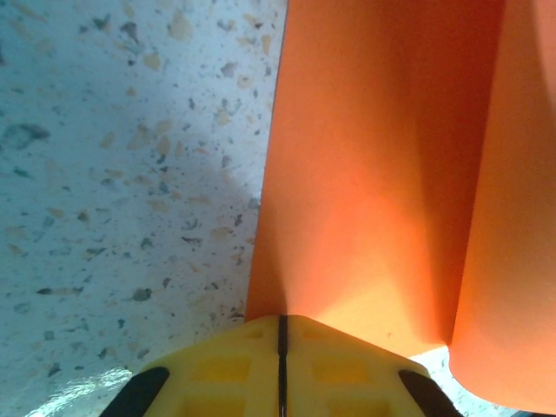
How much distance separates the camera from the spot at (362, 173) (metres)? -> Approximately 0.084 m
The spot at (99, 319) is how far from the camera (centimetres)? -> Approximately 6.9 cm
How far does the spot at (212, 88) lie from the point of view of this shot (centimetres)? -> Approximately 6.0 cm
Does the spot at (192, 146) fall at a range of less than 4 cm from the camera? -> No
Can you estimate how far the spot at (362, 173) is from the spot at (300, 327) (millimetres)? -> Approximately 40 mm
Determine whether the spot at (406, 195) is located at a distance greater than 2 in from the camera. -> Yes
